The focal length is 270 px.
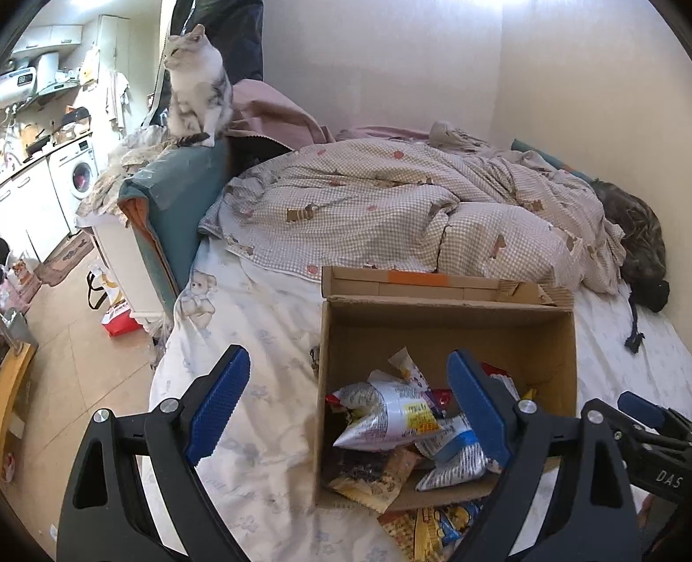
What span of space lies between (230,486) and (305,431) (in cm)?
11.5

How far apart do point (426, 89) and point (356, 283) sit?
148.5 cm

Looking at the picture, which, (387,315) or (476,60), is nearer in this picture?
(387,315)

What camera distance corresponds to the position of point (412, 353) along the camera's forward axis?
30.4cm

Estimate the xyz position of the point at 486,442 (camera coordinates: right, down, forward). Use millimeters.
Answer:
(45, 52, 67)

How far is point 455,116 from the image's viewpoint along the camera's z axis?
4.470 ft

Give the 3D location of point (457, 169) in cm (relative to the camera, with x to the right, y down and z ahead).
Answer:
(28.4, -28.6, 61.2)

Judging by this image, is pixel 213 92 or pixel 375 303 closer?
pixel 375 303

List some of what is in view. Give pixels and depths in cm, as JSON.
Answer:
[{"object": "open cardboard box", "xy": [447, 320], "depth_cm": 27.0}, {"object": "yellow label", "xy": [420, 418], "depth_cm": 19.7}, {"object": "checked duvet", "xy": [390, 214], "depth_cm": 51.2}]

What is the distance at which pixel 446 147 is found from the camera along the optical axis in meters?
1.096

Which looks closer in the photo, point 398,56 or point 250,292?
point 250,292

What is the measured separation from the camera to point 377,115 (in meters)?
1.344

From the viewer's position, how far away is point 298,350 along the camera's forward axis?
37.6 centimetres

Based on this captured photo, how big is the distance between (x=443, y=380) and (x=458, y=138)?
1.162 meters

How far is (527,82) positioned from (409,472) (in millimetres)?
1862

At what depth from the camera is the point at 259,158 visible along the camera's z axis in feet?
2.530

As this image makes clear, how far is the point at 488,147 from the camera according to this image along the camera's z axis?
1.068 meters

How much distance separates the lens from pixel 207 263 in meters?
0.488
